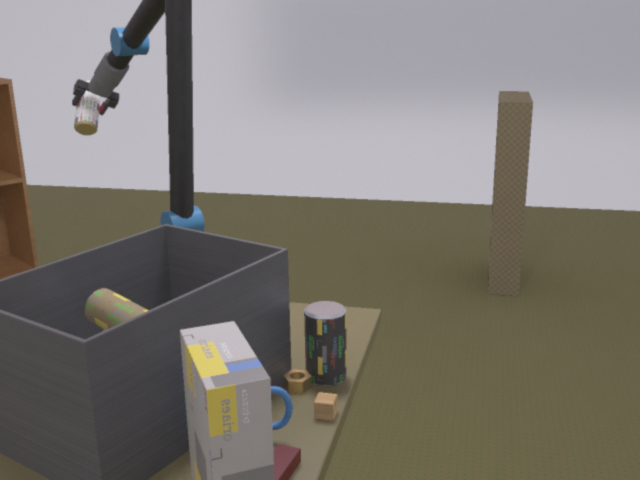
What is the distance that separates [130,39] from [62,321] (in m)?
0.671

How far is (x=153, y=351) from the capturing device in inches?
34.73

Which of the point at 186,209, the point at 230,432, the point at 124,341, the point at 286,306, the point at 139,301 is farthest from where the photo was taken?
the point at 186,209

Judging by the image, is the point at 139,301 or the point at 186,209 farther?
the point at 186,209

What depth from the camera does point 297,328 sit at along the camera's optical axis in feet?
4.385

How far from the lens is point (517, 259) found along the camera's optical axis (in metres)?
3.606

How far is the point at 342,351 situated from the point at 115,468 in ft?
1.295

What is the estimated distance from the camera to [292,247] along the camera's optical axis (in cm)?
448.5

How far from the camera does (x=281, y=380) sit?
3.714ft

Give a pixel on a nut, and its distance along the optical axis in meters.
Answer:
(297, 381), 1.104 meters

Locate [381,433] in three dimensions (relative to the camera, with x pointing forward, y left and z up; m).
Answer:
(2.502, -0.215, -0.677)

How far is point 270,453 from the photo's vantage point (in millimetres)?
759

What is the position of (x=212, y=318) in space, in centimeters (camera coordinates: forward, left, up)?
(96.6, 14.5, -10.6)

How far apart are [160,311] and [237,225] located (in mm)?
4106

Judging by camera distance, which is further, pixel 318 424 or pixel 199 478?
pixel 318 424

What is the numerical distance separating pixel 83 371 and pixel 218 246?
0.396 metres

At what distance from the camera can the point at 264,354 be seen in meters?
1.082

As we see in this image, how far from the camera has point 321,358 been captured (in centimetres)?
110.9
